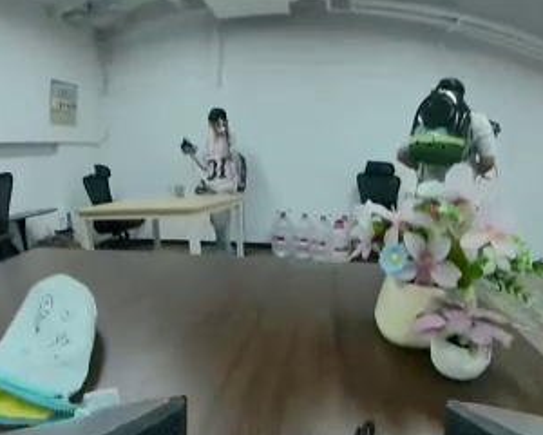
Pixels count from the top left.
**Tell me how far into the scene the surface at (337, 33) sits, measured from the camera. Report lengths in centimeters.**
About 300.0 cm.

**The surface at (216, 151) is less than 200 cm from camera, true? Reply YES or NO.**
NO.

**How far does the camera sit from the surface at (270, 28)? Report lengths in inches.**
About 124.5 in.

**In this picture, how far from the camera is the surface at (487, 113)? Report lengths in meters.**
About 2.686 m.

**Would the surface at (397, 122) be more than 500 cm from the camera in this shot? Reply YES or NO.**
NO.

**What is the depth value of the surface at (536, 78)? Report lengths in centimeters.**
About 245.1 cm.

